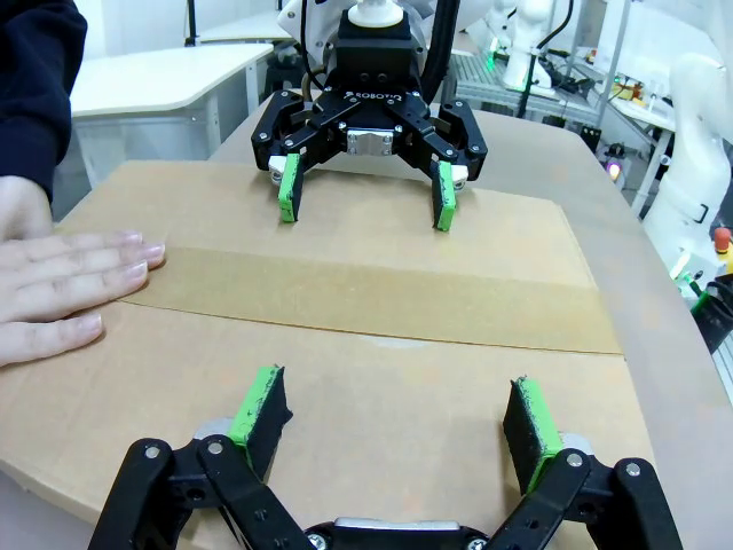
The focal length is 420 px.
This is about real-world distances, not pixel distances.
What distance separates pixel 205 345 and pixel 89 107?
883 millimetres

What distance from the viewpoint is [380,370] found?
167 mm

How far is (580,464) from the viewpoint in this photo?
8.6 centimetres

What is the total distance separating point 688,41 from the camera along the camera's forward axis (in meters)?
1.130

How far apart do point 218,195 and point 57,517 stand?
24.4 cm

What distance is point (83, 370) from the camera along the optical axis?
15.0cm

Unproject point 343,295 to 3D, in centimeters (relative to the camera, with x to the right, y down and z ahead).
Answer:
(-1.2, 0.7, 19.9)

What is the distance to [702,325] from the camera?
0.476 m

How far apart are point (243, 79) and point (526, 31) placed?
3.605 ft

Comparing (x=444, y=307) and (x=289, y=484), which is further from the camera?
(x=444, y=307)

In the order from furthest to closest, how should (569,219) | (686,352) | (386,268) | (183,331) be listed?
(569,219) > (686,352) > (386,268) > (183,331)

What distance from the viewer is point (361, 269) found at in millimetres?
213

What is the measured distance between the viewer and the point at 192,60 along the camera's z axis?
0.975m

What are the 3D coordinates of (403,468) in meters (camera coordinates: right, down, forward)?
(0.013, 0.065, 0.135)

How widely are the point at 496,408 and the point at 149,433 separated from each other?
132 mm

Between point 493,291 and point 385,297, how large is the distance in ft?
0.184

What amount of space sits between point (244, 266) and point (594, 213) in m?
0.462

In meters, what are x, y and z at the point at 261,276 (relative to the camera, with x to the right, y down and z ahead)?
(-0.053, -0.002, 0.205)

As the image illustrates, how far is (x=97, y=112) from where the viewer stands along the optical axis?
0.716 meters

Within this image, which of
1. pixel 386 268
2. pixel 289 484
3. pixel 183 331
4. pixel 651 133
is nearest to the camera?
pixel 289 484

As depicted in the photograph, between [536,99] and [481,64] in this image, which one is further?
[481,64]

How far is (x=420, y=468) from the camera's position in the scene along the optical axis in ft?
0.444

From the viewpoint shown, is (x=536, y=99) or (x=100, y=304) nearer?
(x=100, y=304)
